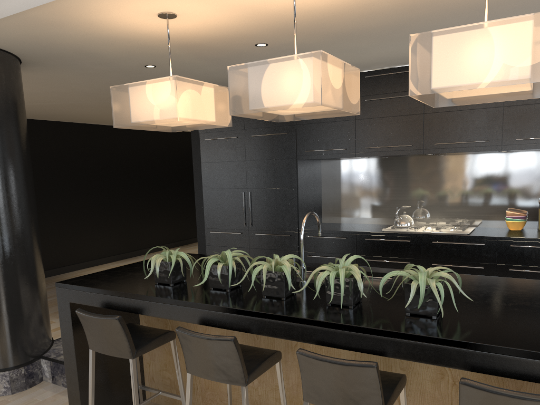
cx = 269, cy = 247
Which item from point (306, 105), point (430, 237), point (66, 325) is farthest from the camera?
point (430, 237)

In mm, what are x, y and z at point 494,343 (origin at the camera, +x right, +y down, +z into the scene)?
(852, 363, 1764)

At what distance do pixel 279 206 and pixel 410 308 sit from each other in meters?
3.66

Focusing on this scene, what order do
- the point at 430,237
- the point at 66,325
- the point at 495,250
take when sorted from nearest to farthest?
1. the point at 66,325
2. the point at 495,250
3. the point at 430,237

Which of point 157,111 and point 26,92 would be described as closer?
point 157,111

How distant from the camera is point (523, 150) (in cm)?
463

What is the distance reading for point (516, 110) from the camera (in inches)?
168

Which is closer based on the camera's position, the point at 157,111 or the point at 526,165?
the point at 157,111

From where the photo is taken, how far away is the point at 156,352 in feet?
11.5

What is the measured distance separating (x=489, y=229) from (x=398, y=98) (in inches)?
67.2

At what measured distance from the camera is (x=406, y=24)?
3.33 meters

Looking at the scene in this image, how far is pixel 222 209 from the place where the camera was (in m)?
6.09

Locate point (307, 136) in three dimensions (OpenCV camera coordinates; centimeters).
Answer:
(43, -126, 533)

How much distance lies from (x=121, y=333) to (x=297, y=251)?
10.6 ft

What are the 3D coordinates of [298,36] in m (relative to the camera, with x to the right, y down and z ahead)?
(0.21, -1.60, 3.54)

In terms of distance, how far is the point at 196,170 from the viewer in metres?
6.22

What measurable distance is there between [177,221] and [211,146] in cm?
539

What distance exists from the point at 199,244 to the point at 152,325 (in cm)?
300

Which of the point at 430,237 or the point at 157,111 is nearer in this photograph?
the point at 157,111

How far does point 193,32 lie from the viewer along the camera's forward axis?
334cm

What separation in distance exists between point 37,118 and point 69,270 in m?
2.73

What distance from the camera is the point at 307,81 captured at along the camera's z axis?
226cm

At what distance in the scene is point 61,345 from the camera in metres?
4.27
